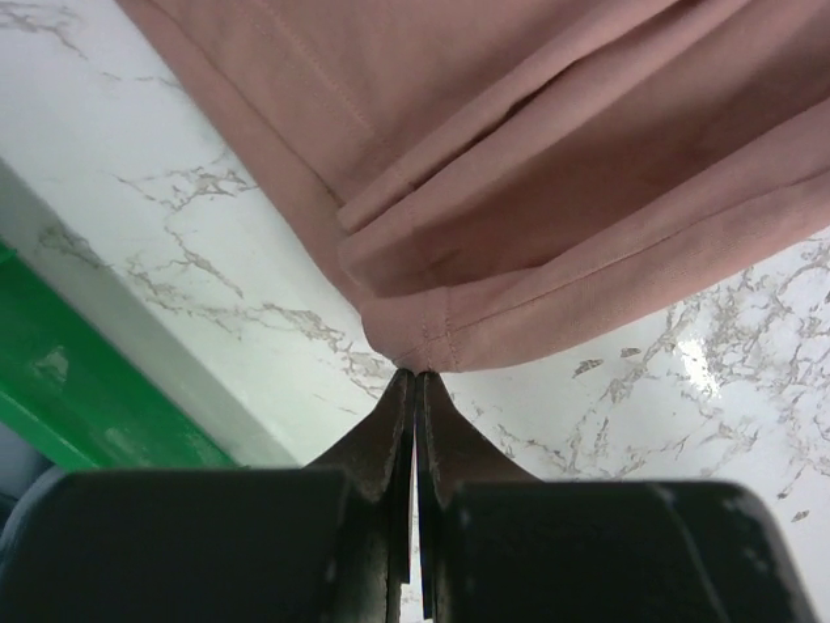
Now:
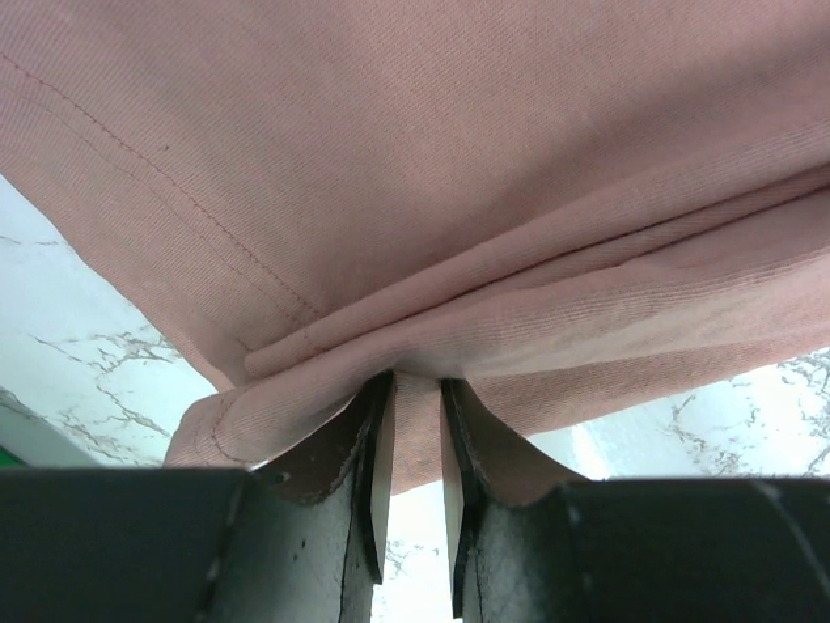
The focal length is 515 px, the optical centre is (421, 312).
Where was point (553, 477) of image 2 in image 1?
on the gripper
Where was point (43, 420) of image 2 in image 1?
[110, 269]
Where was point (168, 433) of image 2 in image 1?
[223, 277]
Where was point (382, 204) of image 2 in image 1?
[417, 35]
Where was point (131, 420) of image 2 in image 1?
[191, 264]
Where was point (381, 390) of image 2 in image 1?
on the gripper
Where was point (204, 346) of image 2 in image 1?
[269, 170]
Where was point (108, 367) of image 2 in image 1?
[178, 205]
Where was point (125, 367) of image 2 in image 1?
[193, 204]
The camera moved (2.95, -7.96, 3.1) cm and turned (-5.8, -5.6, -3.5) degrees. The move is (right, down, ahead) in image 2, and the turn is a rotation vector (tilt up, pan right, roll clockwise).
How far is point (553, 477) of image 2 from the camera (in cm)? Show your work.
Match in image 1: it moves with the camera, so can't triangulate
Estimated depth ≈ 7.4 cm
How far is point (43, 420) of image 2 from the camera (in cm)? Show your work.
Match in image 1: (110, 269)
Lens distortion: small
Without the rotation = (110, 269) rotated by (5.8, 5.6, 3.5) degrees = (176, 203)
Shift in y = 203 - 420 = -217 px
Pixels from centre = 203 - 312 = -109 px
Depth = (focal length × move down - pixels from centre × move ahead) / shift = (515 × (-7.96) - (-109) × 3.1) / (-217) = (-4099.4 - (-337.9)) / (-217) = -3761.5 / (-217) = 17.3 cm
